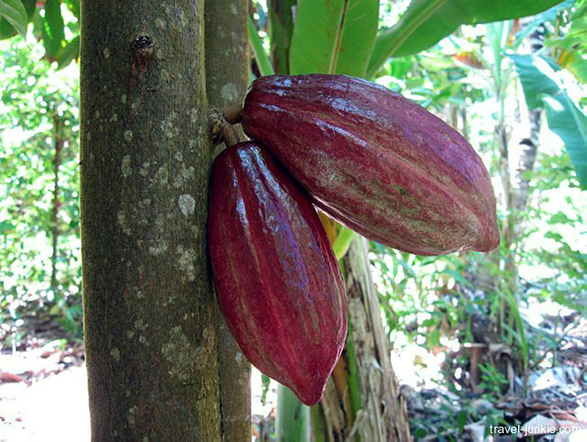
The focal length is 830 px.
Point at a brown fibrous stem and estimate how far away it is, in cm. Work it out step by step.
Location: (223, 128)
Edges: (211, 107), (232, 145)
Span in pixels = √((232 - 211)² + (145 - 107)²) = 43 px
Actual span ≈ 2.9 cm
Depth = focal length · actual span / span in pixels = 830 · 2.9 / 43 = 56.0 cm
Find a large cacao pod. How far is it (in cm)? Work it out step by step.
Location: (276, 270)
Edges: (236, 145), (313, 402)
Span in pixels = √((313 - 236)² + (402 - 145)²) = 268 px
Actual span ≈ 17.4 cm
Depth = focal length · actual span / span in pixels = 830 · 17.4 / 268 = 53.9 cm
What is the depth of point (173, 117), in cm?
52.9
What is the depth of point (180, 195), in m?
0.53
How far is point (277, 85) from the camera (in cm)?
58.1
